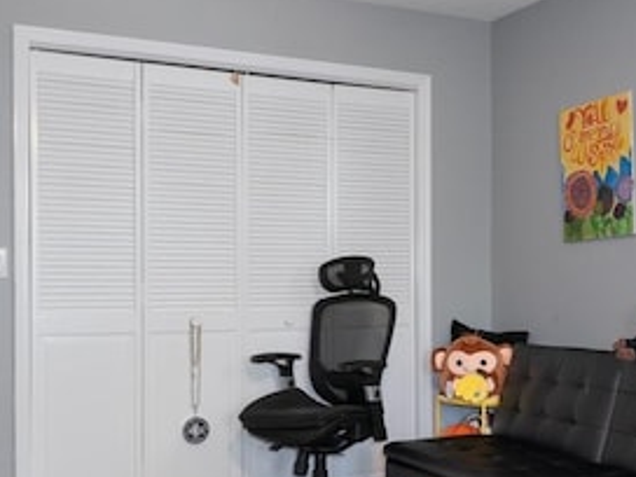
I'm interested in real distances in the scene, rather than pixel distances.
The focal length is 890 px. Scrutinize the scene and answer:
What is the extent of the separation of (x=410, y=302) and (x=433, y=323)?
172 millimetres

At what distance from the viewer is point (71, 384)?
4.00 meters

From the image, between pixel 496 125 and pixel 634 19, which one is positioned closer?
pixel 634 19

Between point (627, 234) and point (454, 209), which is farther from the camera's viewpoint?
point (454, 209)

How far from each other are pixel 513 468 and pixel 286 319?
1524 mm

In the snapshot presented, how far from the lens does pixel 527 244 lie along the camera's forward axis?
4.55 m

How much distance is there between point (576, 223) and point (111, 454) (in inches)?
94.3

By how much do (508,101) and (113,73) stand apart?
6.68 feet

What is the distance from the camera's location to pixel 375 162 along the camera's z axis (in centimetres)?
464

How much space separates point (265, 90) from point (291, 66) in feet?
0.56

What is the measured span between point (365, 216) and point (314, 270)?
1.31 feet

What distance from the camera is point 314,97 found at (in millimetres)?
4525

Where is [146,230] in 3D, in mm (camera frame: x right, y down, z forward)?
(-775, -36, 4150)

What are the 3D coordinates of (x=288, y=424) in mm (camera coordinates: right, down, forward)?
(-119, 793, 3808)

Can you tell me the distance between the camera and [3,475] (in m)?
3.82

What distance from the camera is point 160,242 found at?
4.18 m

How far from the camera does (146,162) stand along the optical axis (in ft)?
13.6

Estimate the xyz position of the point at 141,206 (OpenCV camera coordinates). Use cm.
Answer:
(-79, -14, 414)

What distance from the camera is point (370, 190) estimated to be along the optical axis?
182 inches

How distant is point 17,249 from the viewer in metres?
3.87
